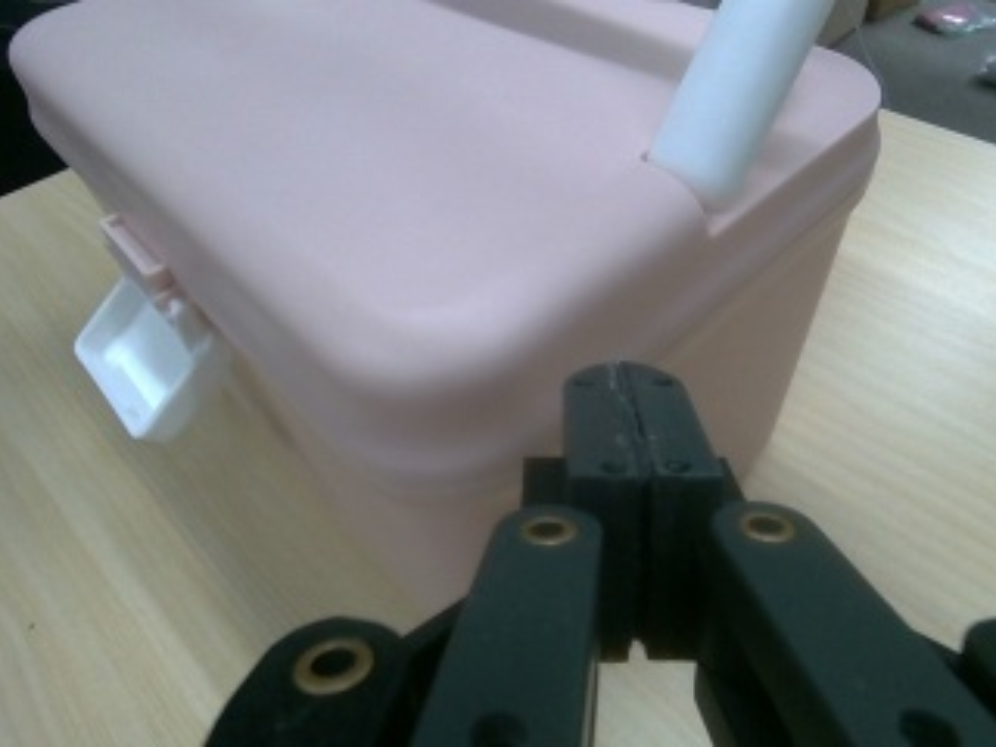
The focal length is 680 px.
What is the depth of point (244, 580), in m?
0.242
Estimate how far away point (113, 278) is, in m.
0.354
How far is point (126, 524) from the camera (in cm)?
25.9
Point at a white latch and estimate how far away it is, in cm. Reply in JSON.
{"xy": [150, 350], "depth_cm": 16.9}
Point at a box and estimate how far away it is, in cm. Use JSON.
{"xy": [399, 219], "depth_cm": 12.1}
